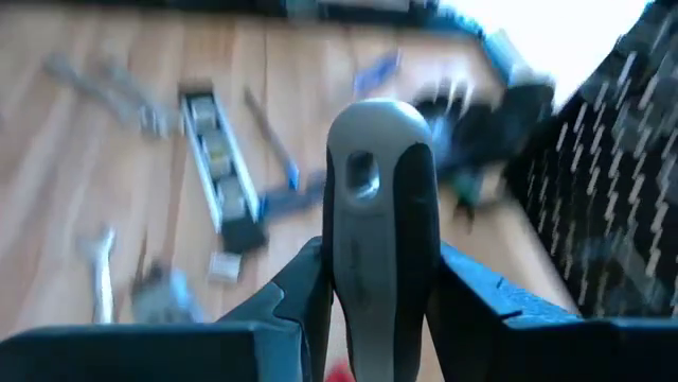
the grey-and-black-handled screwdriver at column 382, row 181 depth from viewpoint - 7.9cm
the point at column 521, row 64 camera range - 58.3cm
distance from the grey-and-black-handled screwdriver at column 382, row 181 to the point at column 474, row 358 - 4.1cm
